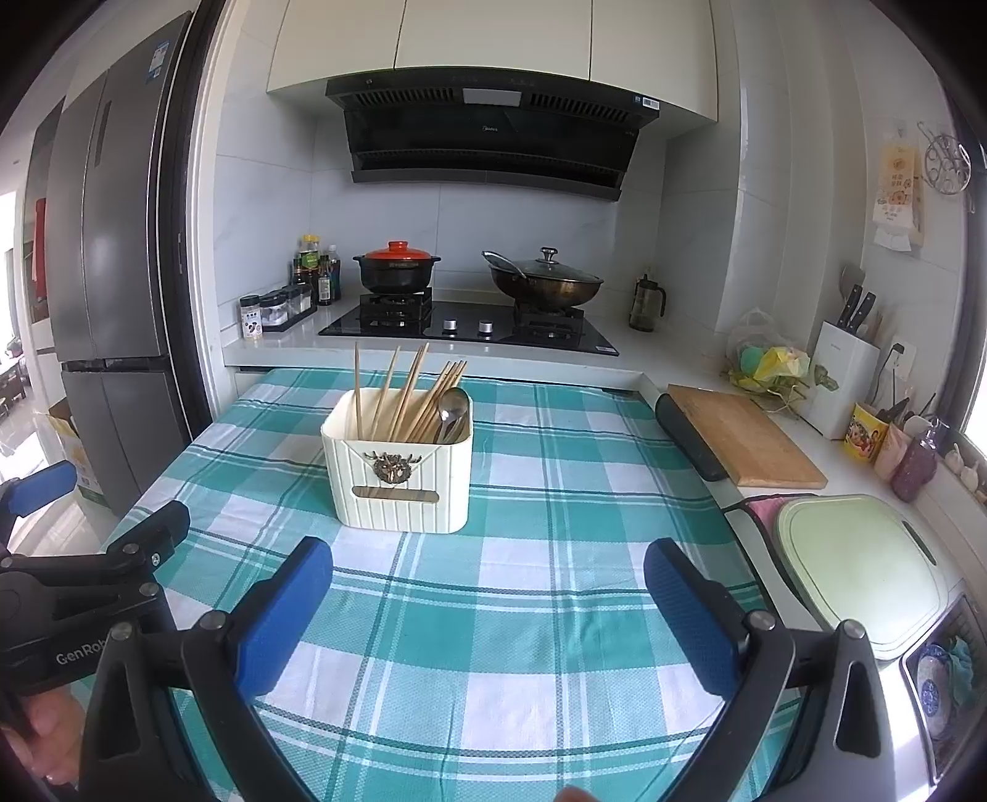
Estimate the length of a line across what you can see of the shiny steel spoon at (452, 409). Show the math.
Actual size ≈ 5.7 cm
Opposite edges: (451, 433), (453, 387)
Apparent size = √((453 − 451)² + (433 − 387)²) = 46 px
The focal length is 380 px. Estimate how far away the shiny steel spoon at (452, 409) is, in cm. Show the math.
Depth = focal length × actual size / apparent size = 380 × 5.7 / 46 = 47.1 cm
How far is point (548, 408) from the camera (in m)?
0.737
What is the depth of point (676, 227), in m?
1.001
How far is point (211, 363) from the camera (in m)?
0.742
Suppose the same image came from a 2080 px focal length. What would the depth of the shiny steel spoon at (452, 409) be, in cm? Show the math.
Depth = focal length × actual size / apparent size = 2080 × 5.7 / 46 = 257.7 cm
